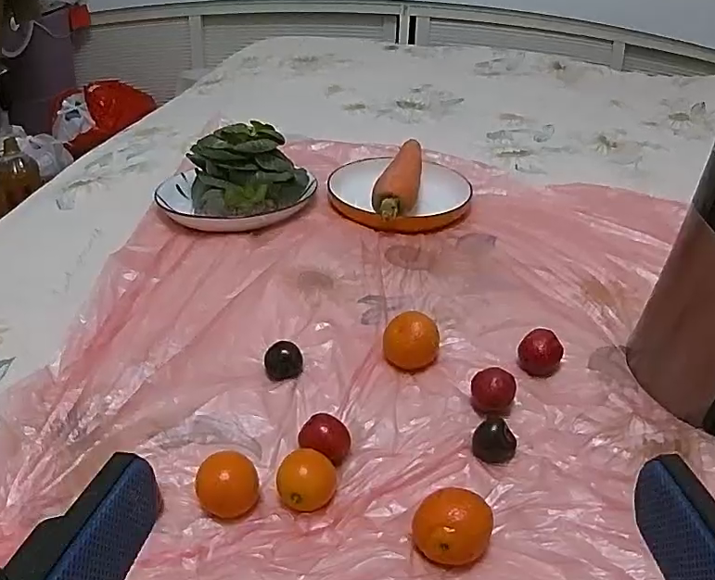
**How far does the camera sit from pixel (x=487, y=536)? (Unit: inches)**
11.1 in

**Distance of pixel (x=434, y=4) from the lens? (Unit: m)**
1.868 m

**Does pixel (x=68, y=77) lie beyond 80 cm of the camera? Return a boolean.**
True

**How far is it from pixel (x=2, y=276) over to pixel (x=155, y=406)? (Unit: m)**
0.305 m

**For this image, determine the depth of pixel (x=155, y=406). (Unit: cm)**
37.7 cm

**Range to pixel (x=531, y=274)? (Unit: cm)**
53.9 cm

